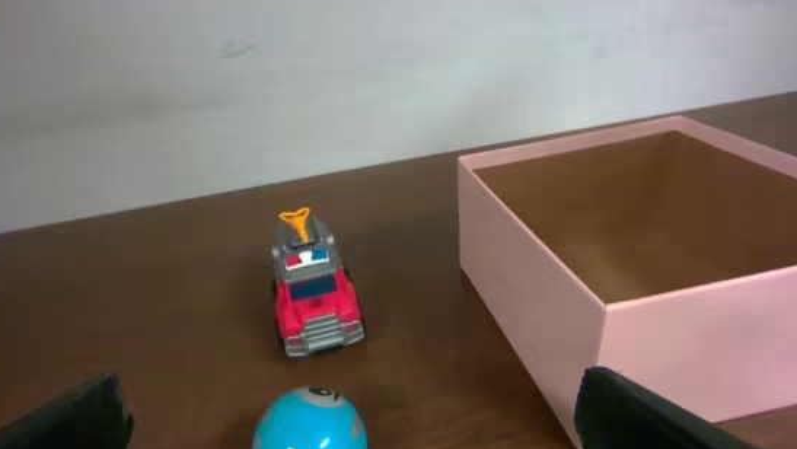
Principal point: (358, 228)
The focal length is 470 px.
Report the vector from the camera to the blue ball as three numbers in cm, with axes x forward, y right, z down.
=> (22.6, -2.2, 10.1)
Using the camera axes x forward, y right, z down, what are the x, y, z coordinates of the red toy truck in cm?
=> (33.5, -2.9, 5.0)
